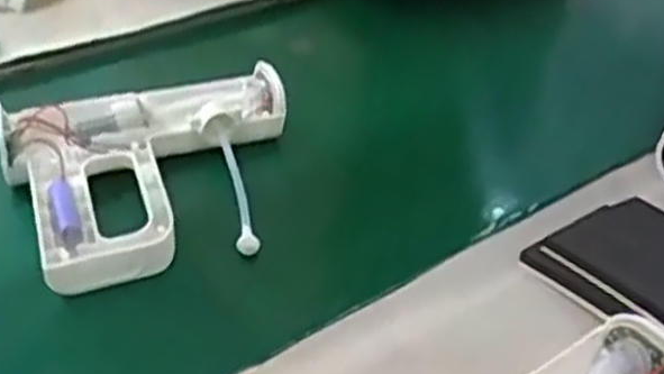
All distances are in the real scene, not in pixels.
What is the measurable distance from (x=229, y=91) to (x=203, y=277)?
18.1 cm

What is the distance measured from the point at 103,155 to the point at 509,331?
31.4 cm

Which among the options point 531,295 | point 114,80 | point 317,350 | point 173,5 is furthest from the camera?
point 173,5

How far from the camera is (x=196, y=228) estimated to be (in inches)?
23.24

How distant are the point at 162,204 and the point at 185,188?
2.5cm

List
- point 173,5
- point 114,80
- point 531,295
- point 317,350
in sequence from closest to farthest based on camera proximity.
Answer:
1. point 317,350
2. point 531,295
3. point 114,80
4. point 173,5

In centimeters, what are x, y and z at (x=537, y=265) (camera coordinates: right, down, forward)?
(13.4, 5.1, 57.3)

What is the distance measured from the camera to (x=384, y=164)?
145.6cm

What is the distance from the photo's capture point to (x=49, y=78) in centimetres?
76.9

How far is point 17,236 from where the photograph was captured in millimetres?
568

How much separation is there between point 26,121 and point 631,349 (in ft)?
1.43

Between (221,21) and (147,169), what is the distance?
276 mm

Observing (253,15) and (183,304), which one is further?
(253,15)

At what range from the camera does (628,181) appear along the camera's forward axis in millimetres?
645

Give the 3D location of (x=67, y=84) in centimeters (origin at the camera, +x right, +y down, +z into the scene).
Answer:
(-23.1, -8.9, 78.0)

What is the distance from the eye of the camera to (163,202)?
1.956ft

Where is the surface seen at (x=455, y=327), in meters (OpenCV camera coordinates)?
(0.074, 0.084, 0.525)

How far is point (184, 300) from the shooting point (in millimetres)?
572

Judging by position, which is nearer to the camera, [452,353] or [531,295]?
[452,353]

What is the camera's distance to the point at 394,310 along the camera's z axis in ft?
1.72

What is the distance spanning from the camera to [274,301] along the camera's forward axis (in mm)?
601

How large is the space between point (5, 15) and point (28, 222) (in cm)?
30.8
